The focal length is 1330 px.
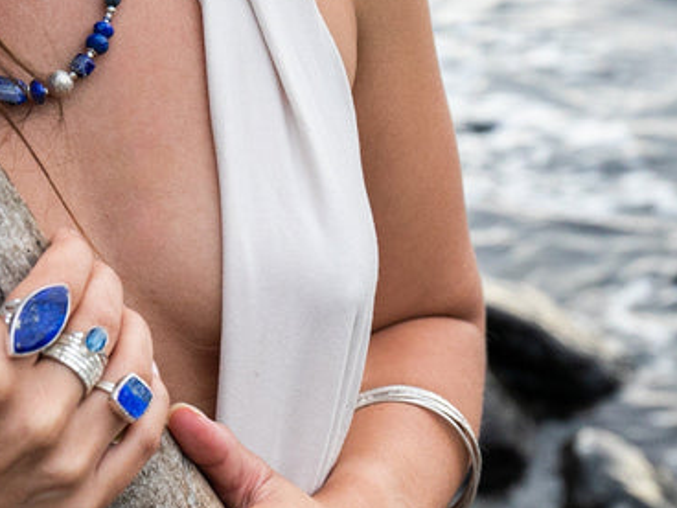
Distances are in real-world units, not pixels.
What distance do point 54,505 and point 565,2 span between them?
9674 millimetres

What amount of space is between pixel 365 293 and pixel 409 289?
0.38 m

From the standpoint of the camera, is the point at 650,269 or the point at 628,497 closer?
the point at 628,497

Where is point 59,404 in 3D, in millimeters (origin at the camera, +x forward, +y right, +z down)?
(1161, -245, 132)

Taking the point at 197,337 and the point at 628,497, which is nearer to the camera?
the point at 197,337

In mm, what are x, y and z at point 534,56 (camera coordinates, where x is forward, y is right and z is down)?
(9470, 1394, -1409)

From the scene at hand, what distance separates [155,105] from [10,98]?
0.18 m

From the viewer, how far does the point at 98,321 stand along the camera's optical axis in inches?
46.9

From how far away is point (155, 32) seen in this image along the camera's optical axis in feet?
5.31

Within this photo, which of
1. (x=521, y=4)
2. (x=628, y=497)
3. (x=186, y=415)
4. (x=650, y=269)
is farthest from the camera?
(x=521, y=4)

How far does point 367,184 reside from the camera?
1910 millimetres

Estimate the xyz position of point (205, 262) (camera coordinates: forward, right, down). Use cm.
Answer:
(155, -16, 1)

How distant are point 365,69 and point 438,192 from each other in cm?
22

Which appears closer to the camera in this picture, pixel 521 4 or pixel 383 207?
pixel 383 207

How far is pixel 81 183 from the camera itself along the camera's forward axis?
1540mm

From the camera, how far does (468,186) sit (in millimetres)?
7786

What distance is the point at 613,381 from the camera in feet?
19.4

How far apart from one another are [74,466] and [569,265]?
19.5 feet

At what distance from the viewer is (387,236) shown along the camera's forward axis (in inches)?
76.4

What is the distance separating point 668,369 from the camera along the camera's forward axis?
6.05 metres

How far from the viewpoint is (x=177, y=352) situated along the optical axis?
158 centimetres

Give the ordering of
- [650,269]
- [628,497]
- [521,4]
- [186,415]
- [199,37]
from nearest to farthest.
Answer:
1. [186,415]
2. [199,37]
3. [628,497]
4. [650,269]
5. [521,4]

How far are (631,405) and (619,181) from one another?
217 cm
